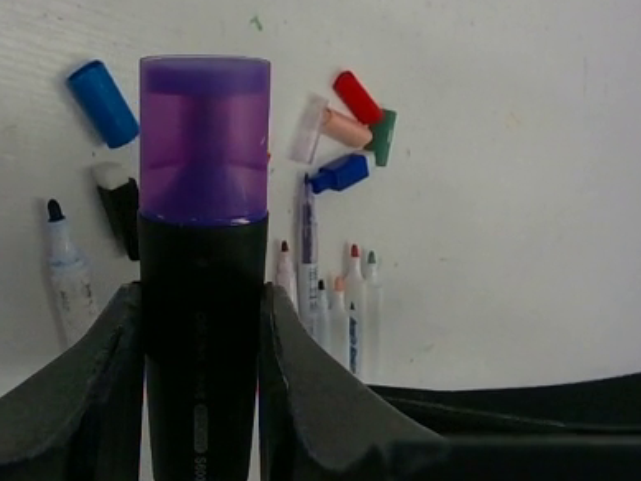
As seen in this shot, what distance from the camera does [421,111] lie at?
0.375 meters

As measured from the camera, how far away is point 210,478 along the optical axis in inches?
6.09

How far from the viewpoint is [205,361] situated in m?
0.138

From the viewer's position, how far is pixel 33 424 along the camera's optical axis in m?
0.071

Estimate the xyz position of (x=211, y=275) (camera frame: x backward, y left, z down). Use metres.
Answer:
(-0.129, 0.022, 0.007)

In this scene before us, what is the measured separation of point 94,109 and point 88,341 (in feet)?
0.483

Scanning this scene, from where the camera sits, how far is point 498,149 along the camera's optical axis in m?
0.439

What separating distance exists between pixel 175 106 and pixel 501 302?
0.402 metres

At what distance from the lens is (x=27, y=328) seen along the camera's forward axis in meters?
0.237

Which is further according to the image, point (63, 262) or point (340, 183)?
point (340, 183)

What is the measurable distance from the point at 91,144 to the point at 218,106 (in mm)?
142

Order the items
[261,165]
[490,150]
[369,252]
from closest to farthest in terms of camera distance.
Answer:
[261,165] < [369,252] < [490,150]

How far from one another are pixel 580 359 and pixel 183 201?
0.548 meters

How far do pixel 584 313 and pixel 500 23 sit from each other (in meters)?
0.284

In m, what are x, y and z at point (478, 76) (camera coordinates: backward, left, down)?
(-0.408, -0.098, -0.103)

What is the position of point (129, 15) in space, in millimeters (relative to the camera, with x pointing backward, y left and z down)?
(-239, 75, -88)

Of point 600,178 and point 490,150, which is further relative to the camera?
point 600,178

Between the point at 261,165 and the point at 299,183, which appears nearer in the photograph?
the point at 261,165

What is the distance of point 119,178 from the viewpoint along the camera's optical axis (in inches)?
9.83

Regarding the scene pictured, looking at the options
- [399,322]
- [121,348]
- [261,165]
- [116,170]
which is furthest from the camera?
[399,322]

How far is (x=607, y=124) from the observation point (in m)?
0.546

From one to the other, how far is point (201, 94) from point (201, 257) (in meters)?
0.033

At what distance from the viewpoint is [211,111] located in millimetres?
116
